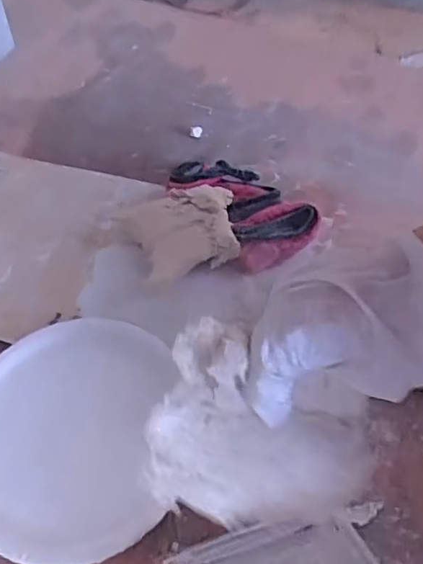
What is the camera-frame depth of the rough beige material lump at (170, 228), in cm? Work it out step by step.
Edge pixels: (119, 227), (231, 192)
Real size parallel to the image plane ≈ 11.8 cm
Apparent size = √((231 - 119)² + (227 - 192)²) = 117 px
Focal length ≈ 560 px
Distance = focal length × real size / apparent size = 560 × 11.8 / 117 = 56.5 cm
